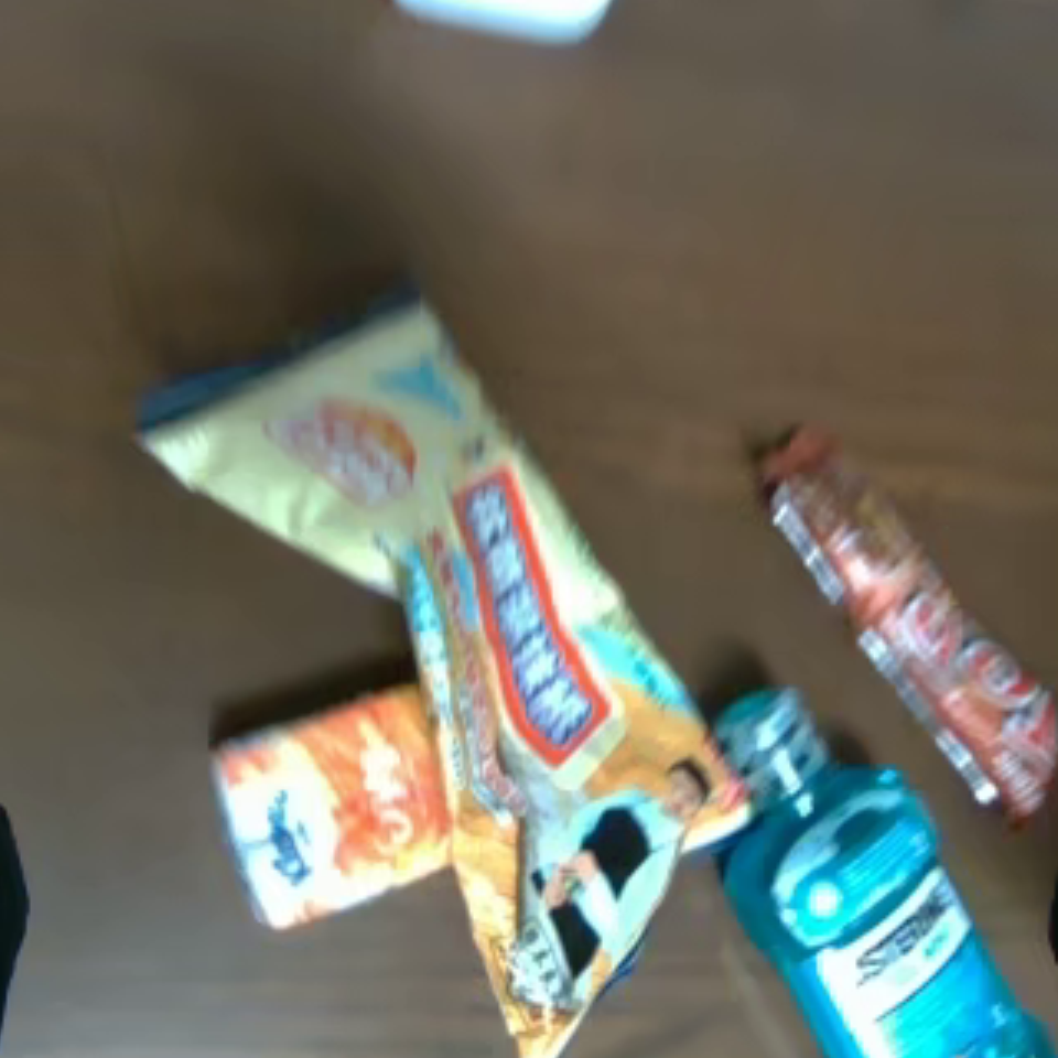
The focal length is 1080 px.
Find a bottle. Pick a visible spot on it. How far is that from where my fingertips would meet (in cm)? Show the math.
Where the fingertips would meet: at (522, 868), depth ≈ 9.5 cm
Bottle: at (844, 900), depth ≈ 34.2 cm
Forward = object depth − fingertip depth = 34.2 − 9.5 = 24.7 cm
Right of the fingertips ≈ 10.1 cm
Down from the fingertips ≈ 9.8 cm
Distance = √(forward² + right² + down²) = √(24.7² + 10.1² + 9.8²) = 28.4 cm
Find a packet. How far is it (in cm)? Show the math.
Pixel: (976, 702)
Edge pixels: (782, 445), (1048, 791)
Apparent size = √((1048 − 782)² + (791 − 445)²) = 436 px
True size ≈ 16.4 cm
Depth = focal length × true size ÷ apparent size = 1080 × 16.4 ÷ 436 = 40.6 cm
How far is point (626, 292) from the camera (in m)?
0.417
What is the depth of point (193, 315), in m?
0.356
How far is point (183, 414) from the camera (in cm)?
27.4
